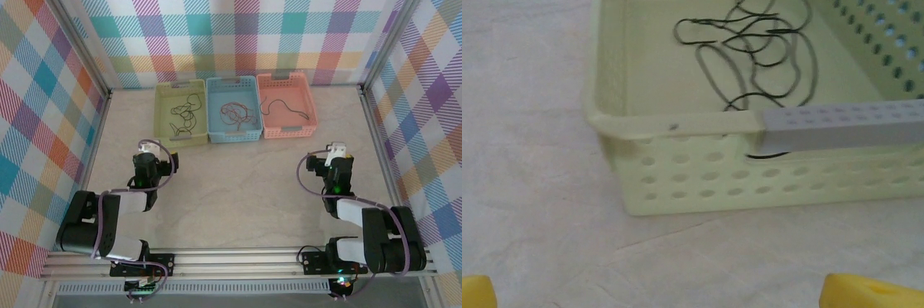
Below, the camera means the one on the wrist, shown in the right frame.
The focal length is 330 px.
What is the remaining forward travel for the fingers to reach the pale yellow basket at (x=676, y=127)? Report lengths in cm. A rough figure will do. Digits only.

4

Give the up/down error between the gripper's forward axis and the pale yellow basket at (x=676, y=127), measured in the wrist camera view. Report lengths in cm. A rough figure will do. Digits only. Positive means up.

4

